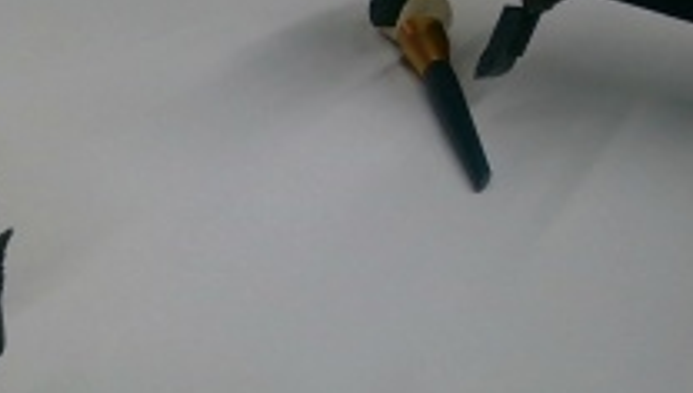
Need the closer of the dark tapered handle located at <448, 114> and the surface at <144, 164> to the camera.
surface at <144, 164>
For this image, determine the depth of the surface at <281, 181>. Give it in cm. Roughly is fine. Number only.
33
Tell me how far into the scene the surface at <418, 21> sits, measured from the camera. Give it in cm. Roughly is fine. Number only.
44
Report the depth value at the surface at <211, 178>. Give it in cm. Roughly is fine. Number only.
32
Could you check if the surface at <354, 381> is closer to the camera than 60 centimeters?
Yes
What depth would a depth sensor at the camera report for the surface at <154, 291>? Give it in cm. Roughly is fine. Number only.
26
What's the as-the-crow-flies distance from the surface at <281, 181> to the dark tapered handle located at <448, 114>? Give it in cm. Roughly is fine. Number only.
10
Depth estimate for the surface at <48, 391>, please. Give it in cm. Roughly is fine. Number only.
22
